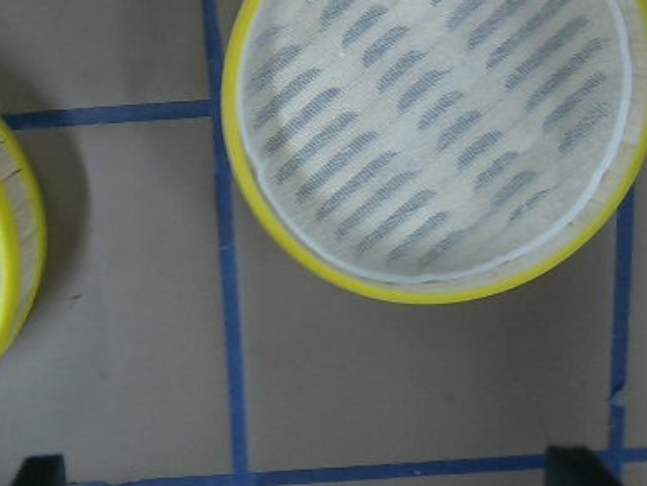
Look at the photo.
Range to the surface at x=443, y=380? About 50.8 centimeters
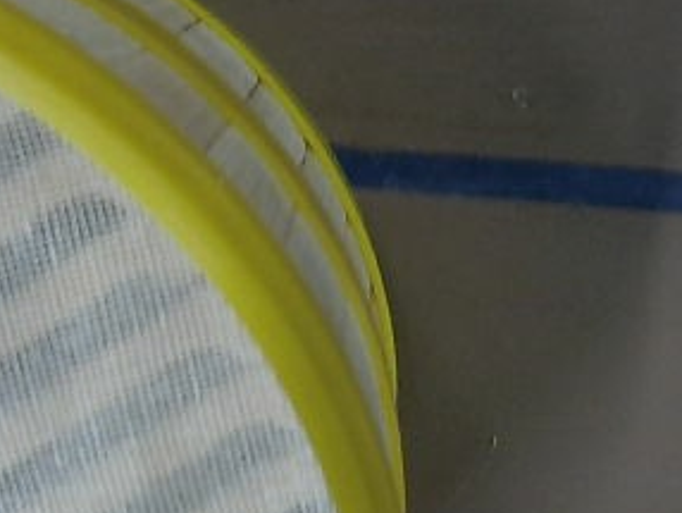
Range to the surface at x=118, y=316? About 18.1 centimeters
